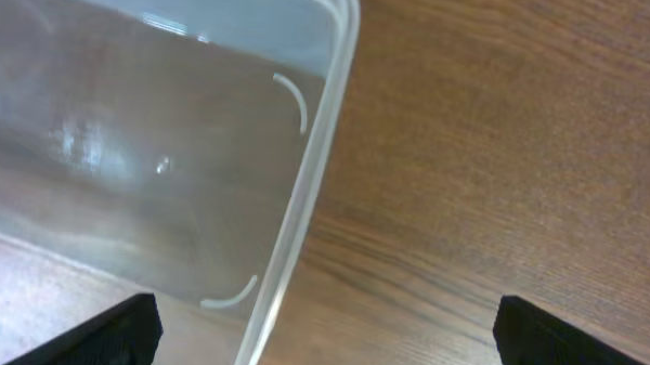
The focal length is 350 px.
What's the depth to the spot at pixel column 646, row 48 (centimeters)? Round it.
20
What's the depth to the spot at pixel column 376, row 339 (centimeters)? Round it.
21
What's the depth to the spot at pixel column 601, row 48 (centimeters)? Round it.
20
